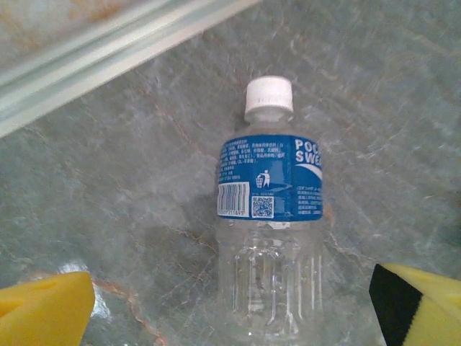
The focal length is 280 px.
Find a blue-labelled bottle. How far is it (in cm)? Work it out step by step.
Pixel: (269, 196)
Opposite edges: (217, 211), (322, 211)
Apparent size = 322 − 217 = 105 px
True size ≈ 6.0 cm
Depth = focal length × true size / apparent size = 280 × 6.0 / 105 = 16.0 cm
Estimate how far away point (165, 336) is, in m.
0.195
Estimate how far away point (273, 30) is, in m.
0.229
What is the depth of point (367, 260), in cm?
21.4
